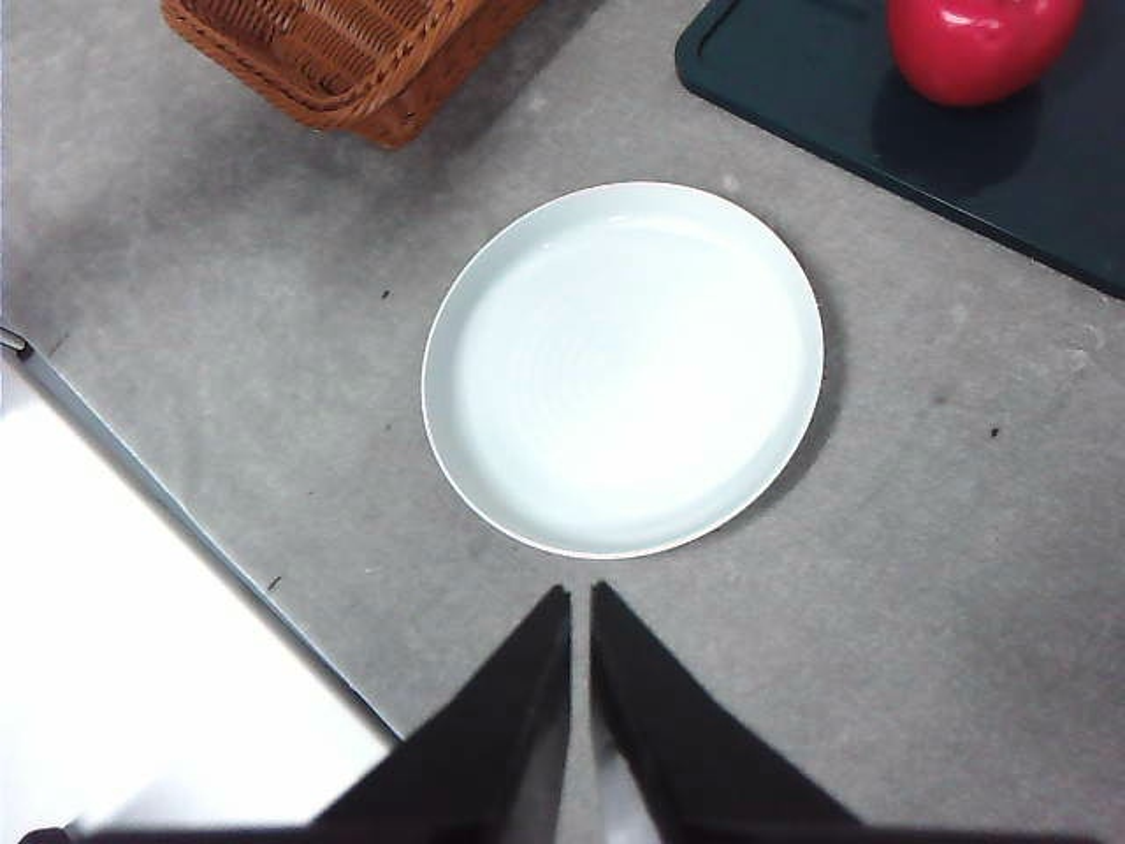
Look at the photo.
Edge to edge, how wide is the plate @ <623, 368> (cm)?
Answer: ~18.4 cm
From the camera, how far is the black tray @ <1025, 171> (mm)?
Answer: ~353 mm
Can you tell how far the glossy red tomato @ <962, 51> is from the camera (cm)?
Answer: ~33.0 cm
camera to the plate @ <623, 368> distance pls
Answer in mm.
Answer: ~373 mm
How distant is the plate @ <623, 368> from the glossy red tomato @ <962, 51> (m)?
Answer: ~0.193 m
